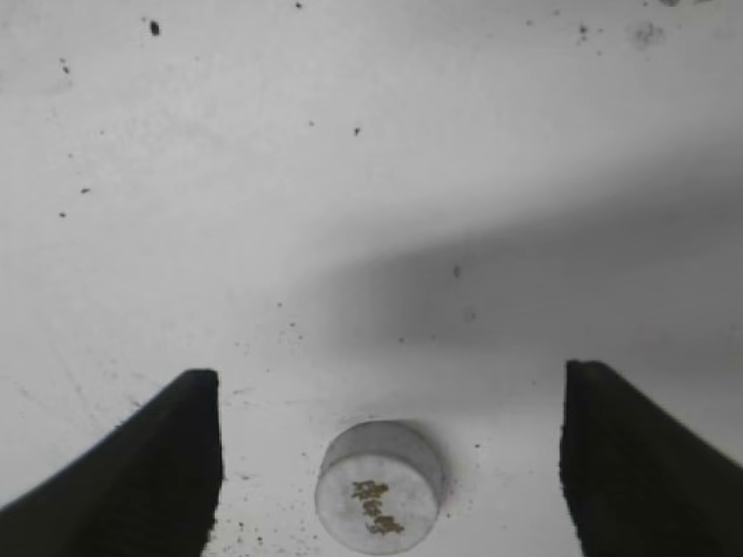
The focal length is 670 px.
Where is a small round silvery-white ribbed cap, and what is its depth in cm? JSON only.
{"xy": [379, 481], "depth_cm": 15.2}
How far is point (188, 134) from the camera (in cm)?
14.2
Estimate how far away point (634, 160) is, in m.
0.133
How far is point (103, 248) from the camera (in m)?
0.153
